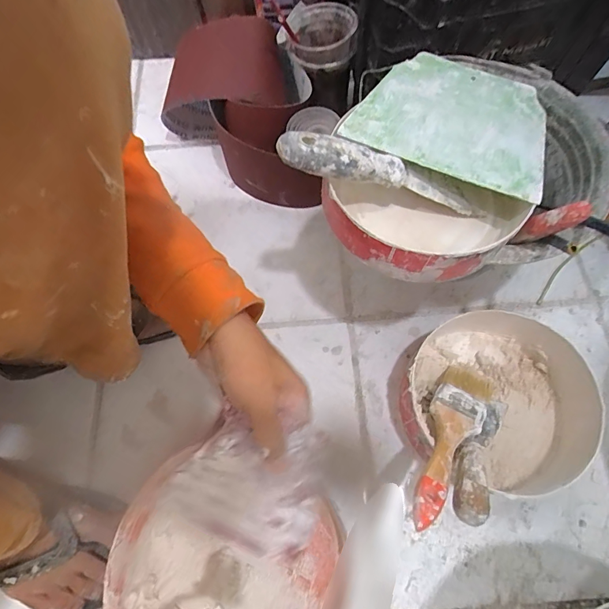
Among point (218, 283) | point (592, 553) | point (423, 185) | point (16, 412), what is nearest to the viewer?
point (218, 283)

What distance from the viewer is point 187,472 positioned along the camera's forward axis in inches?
11.80

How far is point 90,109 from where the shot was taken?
0.464 feet

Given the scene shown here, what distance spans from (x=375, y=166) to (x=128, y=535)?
0.389 meters

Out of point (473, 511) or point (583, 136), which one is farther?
point (583, 136)

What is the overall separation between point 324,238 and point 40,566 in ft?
1.481

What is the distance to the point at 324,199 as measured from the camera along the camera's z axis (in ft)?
1.111

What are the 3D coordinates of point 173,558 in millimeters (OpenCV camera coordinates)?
(-130, 252, 399)

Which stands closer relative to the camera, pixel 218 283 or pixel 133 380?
pixel 218 283

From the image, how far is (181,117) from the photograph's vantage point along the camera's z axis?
0.622 meters

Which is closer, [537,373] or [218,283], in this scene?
[218,283]

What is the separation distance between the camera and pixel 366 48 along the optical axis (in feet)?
1.537

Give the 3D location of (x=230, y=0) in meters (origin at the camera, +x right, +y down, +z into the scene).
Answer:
(-0.120, -0.498, 0.656)

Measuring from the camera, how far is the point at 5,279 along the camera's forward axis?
18.5cm

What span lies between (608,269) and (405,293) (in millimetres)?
272

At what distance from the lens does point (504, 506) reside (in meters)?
0.403

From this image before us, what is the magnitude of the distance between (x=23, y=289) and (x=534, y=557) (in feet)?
1.574

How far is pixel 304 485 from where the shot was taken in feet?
1.075

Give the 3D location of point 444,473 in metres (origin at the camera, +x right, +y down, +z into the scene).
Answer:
(0.115, 0.139, 0.331)

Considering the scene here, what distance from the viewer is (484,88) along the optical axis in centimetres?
37.3

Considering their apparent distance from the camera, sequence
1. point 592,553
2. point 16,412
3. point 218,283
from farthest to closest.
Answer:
point 16,412
point 592,553
point 218,283

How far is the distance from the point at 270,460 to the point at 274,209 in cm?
35.2

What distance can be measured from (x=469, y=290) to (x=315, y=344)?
0.206 meters
